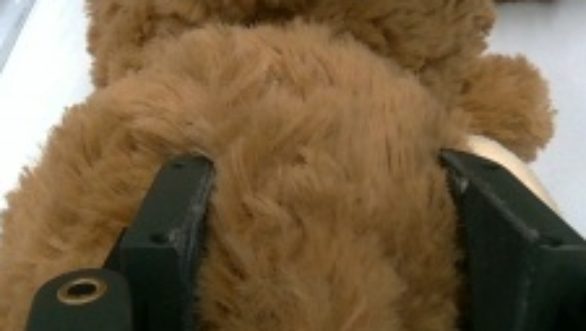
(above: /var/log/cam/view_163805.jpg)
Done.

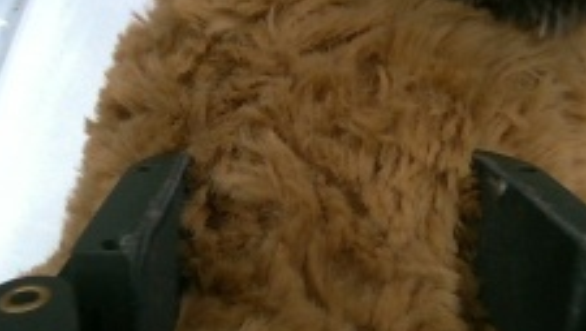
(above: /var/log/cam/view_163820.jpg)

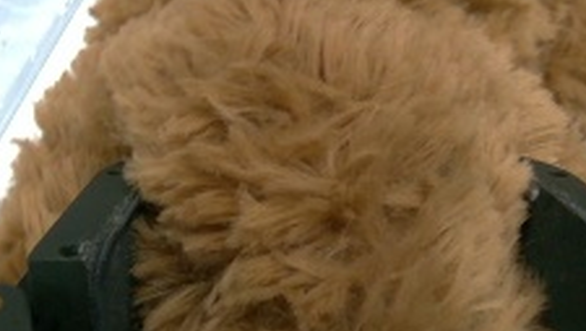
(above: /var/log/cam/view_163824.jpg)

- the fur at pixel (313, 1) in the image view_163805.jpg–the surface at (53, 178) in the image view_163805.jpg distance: 7.9 cm
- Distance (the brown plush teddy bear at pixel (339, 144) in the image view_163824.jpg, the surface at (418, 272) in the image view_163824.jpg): 2.2 cm
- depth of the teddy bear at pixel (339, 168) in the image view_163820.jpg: 10.8 cm
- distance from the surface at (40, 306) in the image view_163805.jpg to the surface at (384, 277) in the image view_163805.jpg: 4.7 cm
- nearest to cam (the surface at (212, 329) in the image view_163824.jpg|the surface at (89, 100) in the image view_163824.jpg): the surface at (212, 329) in the image view_163824.jpg
